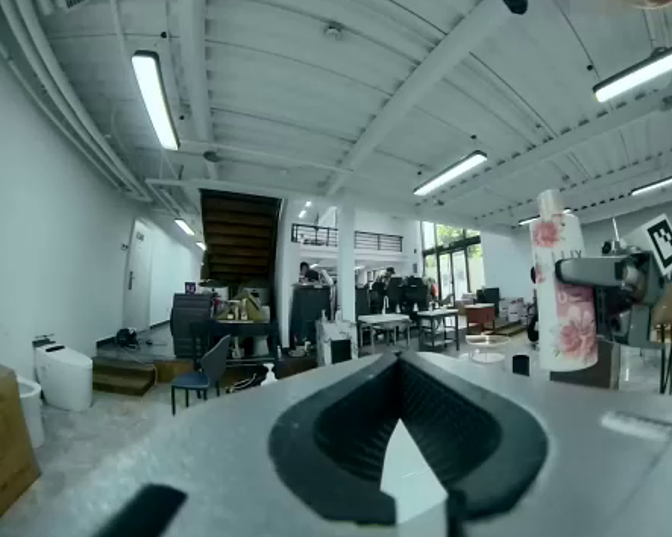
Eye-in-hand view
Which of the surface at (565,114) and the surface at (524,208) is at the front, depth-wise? surface at (565,114)
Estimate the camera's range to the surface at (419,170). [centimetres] 294
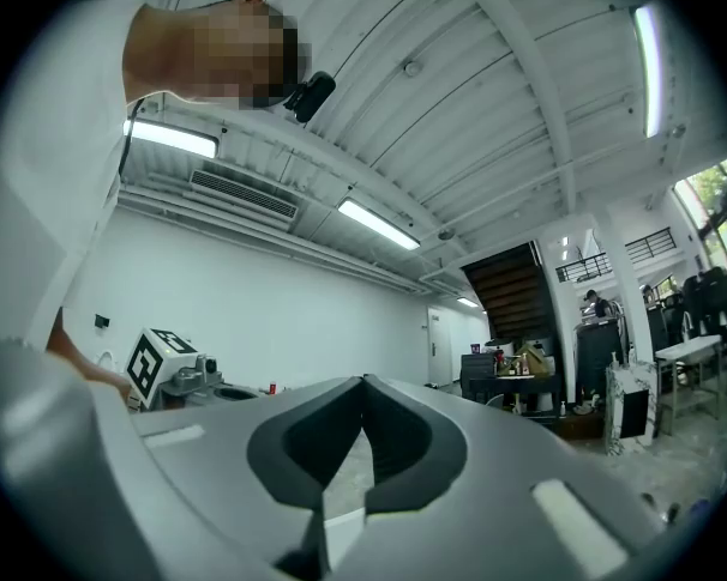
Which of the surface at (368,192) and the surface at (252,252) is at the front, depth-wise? surface at (368,192)
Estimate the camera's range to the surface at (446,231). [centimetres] 202
